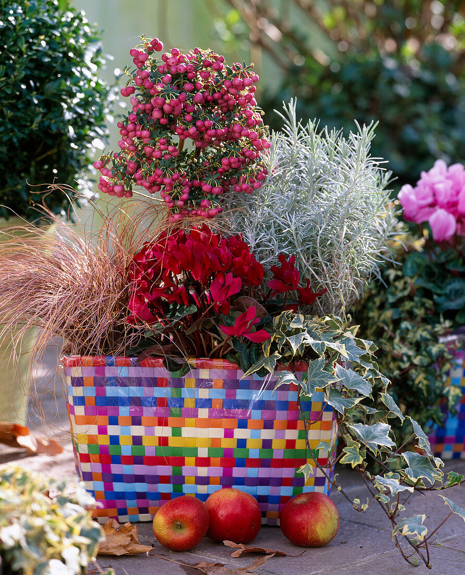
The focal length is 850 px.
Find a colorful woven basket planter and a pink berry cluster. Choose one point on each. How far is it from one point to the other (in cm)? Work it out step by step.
Colorful woven basket planter: pixel (188, 435), depth ≈ 112.0 cm
Pink berry cluster: pixel (192, 119), depth ≈ 116.1 cm
Gap across the image ≈ 42.2 cm
Depth gap = 116.1 - 112.0 = 4.1 cm
Distance = sqrt(gap across the image^2 + depth gap^2) = sqrt(42.2^2 + 4.1^2) = 42.4 cm
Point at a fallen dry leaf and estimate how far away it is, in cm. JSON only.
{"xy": [254, 550], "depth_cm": 106.6}
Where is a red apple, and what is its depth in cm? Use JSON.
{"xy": [309, 519], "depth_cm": 106.2}
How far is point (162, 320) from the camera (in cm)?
110.7
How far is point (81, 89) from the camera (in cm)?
143.8
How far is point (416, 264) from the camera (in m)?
1.381
